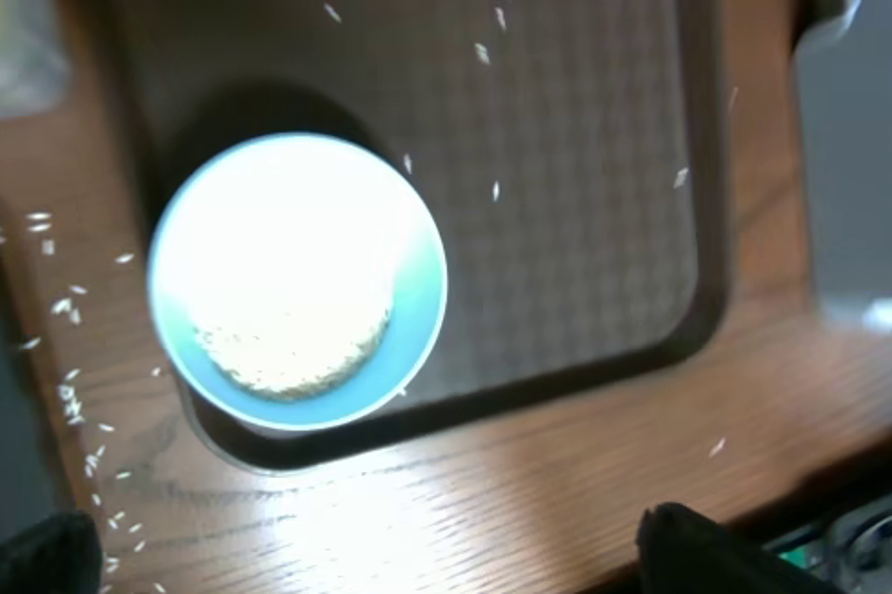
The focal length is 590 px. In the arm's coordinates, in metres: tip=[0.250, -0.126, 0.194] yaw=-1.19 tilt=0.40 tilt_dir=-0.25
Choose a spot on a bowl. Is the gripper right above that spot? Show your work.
Bowl: at (291, 188)
Spot straight below the gripper: (272, 347)
Gap right in the image ≈ 0.008 m
Gap up in the image ≈ 0.070 m
Image right, in the arm's axes = (cos(yaw), sin(yaw)) = (cos(-1.19), sin(-1.19)) = (0.372, -0.928)
Image up, in the arm's axes = (-sin(yaw), cos(yaw)) = (0.928, 0.372)
Move = gap right × image right + gap up × image up = 0.008 × (0.372, -0.928) + 0.070 × (0.928, 0.372) = (0.068, 0.019) m
Target = tip + move = (0.250, -0.126) + (0.068, 0.019) = (0.318, -0.107) m
Distance to move = √(0.068² + 0.019²) = 0.071 m
Lined up (within 0.02 m)? 0.071 ≥ 0.02, so no
